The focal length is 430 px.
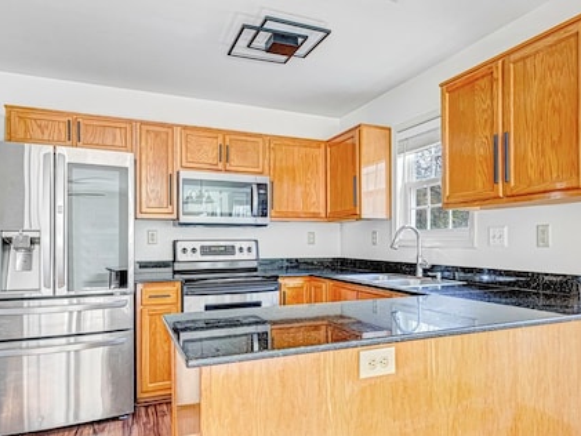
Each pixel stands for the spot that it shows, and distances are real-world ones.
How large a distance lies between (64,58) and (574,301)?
3396mm

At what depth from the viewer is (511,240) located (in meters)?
2.46

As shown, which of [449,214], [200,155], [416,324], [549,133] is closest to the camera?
[416,324]

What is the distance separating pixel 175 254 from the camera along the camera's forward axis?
12.3ft

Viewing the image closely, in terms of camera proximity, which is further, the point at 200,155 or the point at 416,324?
the point at 200,155

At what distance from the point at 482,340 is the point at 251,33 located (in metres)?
2.16

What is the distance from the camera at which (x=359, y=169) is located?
362 cm

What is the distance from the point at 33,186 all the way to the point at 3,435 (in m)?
1.52

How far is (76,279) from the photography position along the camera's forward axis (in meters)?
2.88

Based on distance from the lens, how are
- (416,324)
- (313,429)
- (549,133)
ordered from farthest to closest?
1. (549,133)
2. (416,324)
3. (313,429)

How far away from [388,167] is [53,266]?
2.60 metres

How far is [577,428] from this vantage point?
60.0 inches

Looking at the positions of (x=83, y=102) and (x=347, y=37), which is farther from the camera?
(x=83, y=102)

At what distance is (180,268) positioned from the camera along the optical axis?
377 cm

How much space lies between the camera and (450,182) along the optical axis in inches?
94.6

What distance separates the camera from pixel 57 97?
351 cm

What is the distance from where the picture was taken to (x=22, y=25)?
263 cm

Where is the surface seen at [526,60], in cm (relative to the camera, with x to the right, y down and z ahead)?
(107, -71, 194)

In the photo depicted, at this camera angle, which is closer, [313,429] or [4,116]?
[313,429]

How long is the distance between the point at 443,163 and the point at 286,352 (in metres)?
1.76

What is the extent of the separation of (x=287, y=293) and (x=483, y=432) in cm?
237

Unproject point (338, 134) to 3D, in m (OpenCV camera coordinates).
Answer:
(0.47, -0.79, 4.15)

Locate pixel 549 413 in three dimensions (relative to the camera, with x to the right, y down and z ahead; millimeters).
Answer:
(907, 682, 1470)
